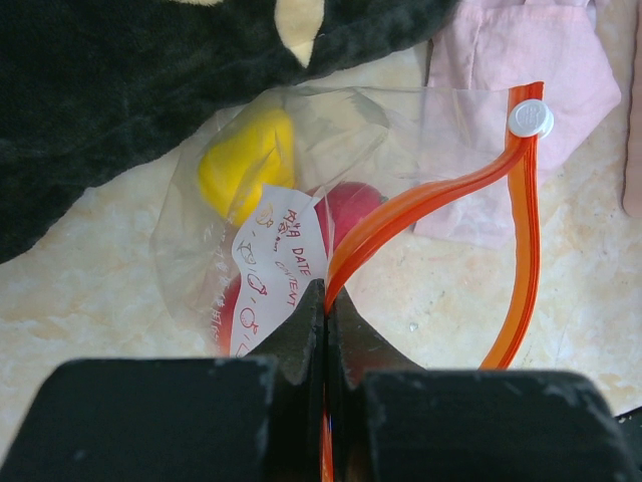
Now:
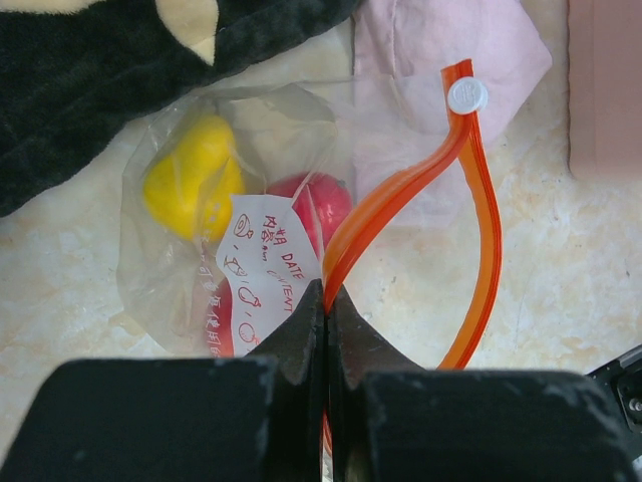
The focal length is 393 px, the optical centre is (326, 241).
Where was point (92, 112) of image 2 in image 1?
[193, 99]
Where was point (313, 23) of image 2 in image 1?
[400, 39]
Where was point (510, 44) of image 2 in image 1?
[585, 78]
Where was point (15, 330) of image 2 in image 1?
[82, 298]
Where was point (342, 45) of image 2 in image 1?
[417, 63]
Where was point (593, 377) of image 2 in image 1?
[629, 417]
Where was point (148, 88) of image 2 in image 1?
[246, 82]
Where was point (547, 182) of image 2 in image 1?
[599, 216]
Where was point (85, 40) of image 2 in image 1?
[210, 31]
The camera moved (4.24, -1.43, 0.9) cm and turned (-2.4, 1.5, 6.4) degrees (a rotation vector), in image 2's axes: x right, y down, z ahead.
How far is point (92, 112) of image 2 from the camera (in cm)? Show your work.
Match in image 1: (193, 99)
Lens distortion: small
With the camera's turn undone = (193, 99) rotated by (2.4, -1.5, -6.4) degrees = (163, 95)
Disparity in x = 163 − 92 = 71 px
Pixels from centre = 163 − 326 = -163 px
Depth = (focal length × move right − pixels from centre × move ahead) / disparity = (393 × 4.24 − (-163) × 0.9) / 71 = (1666.32 − (-146.7)) / 71 = 1813.02 / 71 = 25.5 cm
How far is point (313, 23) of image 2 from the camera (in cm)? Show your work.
Match in image 1: (400, 39)
Lens distortion: small
With the camera's turn undone = (400, 39) rotated by (2.4, -1.5, -6.4) degrees = (367, 12)
Disparity in x = 367 − 313 = 54 px
Pixels from centre = 367 − 326 = 41 px
Depth = (focal length × move right − pixels from centre × move ahead) / disparity = (393 × 4.24 − 41 × 0.9) / 54 = (1666.32 − 36.9) / 54 = 1629.42 / 54 = 30.2 cm
